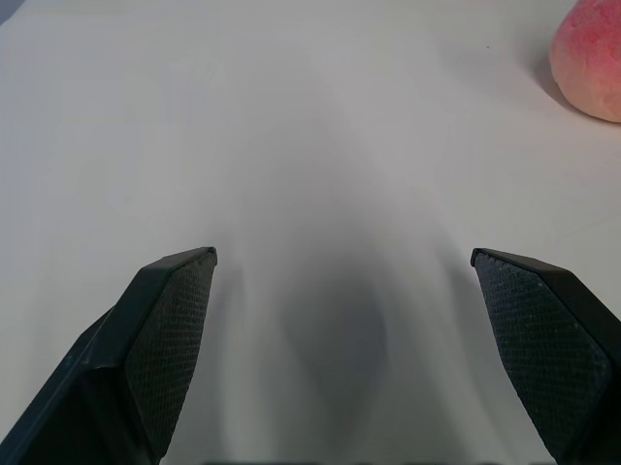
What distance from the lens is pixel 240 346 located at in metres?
0.116

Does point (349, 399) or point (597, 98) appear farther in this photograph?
point (597, 98)

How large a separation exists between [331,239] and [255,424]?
0.065 meters

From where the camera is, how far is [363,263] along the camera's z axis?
0.132m

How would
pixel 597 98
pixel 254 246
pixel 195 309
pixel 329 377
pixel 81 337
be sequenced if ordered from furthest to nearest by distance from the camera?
1. pixel 597 98
2. pixel 254 246
3. pixel 329 377
4. pixel 195 309
5. pixel 81 337

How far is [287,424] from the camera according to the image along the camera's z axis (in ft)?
0.337

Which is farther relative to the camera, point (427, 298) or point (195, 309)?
point (427, 298)

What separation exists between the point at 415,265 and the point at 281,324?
4.9 centimetres

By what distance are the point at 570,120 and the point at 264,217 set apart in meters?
0.152

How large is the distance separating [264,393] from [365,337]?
34 millimetres

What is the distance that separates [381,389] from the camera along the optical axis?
0.352 feet

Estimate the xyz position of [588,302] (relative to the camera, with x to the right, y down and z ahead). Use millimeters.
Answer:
(49, 12, 66)

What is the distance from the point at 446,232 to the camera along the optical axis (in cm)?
13.8

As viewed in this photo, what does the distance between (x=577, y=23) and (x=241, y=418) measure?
0.694ft

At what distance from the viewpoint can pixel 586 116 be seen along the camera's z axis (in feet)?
0.597

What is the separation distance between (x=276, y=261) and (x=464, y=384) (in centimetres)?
6.9

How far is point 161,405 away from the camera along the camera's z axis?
68 mm

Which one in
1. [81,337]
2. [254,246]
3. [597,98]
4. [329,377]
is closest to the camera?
[81,337]

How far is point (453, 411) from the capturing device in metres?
0.102

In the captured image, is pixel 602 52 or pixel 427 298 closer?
pixel 427 298

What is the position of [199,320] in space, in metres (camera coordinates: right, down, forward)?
(-0.026, 0.020, 0.091)

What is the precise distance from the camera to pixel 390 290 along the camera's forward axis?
0.409 feet

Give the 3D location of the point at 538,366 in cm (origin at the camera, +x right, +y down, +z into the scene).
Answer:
(4.4, 2.6, 7.3)
